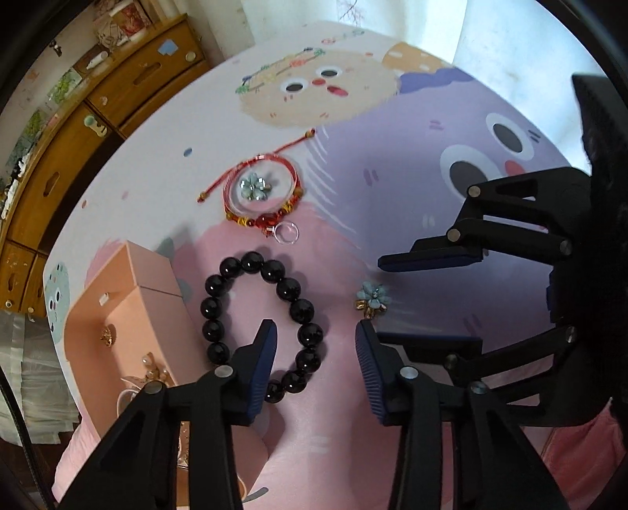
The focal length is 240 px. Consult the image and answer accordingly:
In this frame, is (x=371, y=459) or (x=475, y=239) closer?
(x=475, y=239)

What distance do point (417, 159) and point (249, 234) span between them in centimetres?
14.3

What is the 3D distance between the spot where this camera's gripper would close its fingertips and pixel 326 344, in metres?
0.022

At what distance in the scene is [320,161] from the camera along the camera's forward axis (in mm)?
176

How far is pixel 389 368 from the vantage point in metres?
0.081

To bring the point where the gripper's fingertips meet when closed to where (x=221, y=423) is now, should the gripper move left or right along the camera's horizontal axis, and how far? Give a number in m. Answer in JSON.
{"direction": "left", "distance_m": 0.025}

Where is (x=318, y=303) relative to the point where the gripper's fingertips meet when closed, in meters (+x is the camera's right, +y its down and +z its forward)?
(0.004, -0.011, 0.021)

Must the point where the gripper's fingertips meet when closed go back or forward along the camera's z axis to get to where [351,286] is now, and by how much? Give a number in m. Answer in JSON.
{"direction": "forward", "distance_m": 0.021}

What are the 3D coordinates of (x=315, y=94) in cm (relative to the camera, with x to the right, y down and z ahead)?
(0.3, -17.2, 19.7)

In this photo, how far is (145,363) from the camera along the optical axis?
0.151 metres

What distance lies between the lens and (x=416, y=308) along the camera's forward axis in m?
0.143

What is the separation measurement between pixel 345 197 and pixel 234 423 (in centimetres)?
15.1

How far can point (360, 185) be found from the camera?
0.548ft

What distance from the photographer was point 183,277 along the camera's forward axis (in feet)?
0.547

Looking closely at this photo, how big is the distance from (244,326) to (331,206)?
0.102 m

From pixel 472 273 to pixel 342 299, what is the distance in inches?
3.73

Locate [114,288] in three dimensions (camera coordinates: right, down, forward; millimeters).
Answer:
(-160, 18, 147)

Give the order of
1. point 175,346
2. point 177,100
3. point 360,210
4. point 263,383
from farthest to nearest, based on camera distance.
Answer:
1. point 177,100
2. point 360,210
3. point 175,346
4. point 263,383

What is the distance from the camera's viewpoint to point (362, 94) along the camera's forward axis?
0.191 meters

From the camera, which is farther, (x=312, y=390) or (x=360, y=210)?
(x=360, y=210)

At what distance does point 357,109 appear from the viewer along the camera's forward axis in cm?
18.6

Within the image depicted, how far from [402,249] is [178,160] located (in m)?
0.221

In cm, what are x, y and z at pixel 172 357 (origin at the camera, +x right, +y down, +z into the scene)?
(-7.9, 5.2, 11.3)

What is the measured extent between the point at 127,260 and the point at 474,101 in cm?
36.8

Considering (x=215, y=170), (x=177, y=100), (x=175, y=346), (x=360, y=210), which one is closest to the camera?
(x=175, y=346)

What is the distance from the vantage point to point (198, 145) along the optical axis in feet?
0.653

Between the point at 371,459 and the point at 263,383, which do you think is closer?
the point at 263,383
